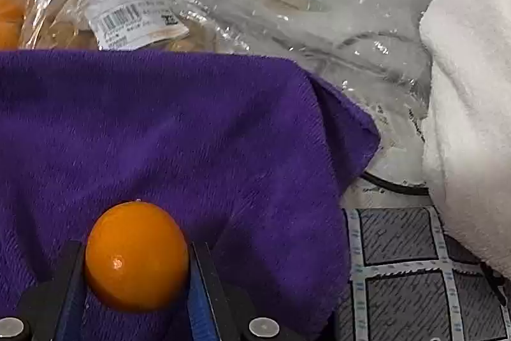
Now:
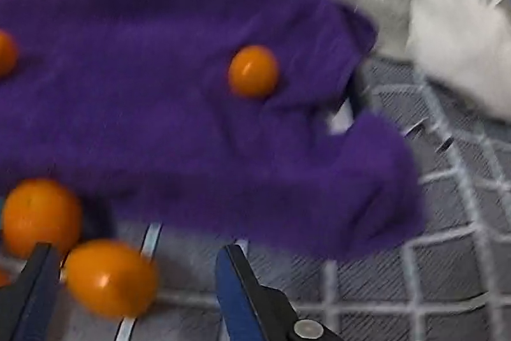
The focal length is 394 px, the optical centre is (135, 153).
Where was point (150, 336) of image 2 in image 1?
out of view
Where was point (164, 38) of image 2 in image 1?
[19, 159]
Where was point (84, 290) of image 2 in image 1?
out of view
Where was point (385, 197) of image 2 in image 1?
out of view
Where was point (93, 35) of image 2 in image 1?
out of view
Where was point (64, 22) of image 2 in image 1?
out of view
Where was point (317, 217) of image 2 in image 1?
out of view
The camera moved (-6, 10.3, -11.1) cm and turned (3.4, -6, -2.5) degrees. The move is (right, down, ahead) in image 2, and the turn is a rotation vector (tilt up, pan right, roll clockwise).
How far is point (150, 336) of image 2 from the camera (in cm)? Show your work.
In image 1: out of view, so can't triangulate
Estimated depth ≈ 15.1 cm
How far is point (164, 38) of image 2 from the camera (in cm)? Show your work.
In image 1: (19, 159)
Lens distortion: small
Without the rotation = (19, 159) rotated by (-3.4, 6, 2.5) degrees = (62, 178)
Disparity in y = 178 - 38 = 140 px
Pixels from centre = 178 - 153 = 25 px
Depth = (focal length * move down - pixels from centre * move ahead) / disparity = (394 * 10.3 - 25 * (-11.1)) / 140 = (4058.2 - (-277.5)) / 140 = 4335.7 / 140 = 31.0 cm
